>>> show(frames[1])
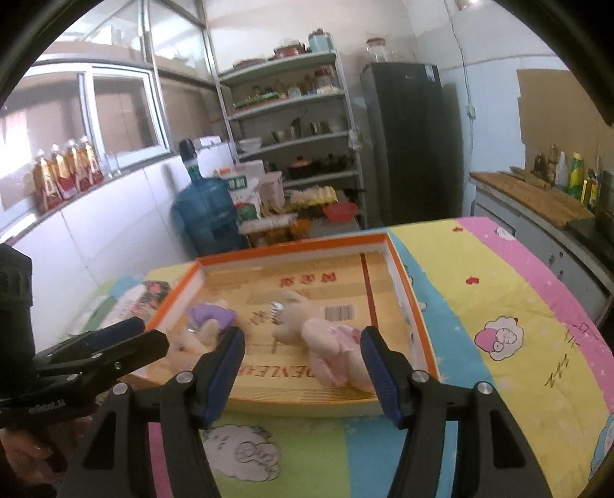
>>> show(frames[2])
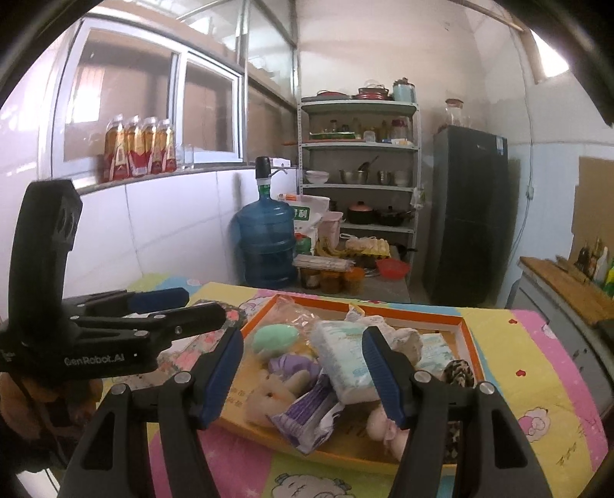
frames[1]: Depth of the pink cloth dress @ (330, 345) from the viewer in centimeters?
14.9 centimeters
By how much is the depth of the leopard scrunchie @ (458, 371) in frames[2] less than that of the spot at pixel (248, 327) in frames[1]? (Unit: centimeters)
10.9 centimeters
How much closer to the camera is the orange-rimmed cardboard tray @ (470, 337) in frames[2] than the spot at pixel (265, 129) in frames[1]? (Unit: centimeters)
164.7 centimeters
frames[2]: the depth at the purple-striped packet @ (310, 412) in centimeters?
16.4 centimeters
